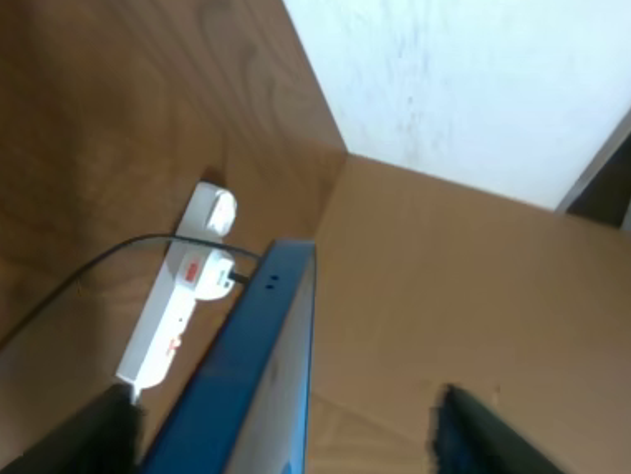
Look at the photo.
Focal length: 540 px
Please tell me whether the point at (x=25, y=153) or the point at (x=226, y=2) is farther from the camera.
the point at (x=226, y=2)
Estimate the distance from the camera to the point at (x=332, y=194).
around 96.6 centimeters
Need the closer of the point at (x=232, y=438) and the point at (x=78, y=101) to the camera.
the point at (x=232, y=438)
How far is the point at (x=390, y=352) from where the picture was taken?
around 86.9 centimeters
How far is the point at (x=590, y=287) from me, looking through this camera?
around 81.2 centimeters
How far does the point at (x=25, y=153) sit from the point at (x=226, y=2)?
around 23.3 centimeters
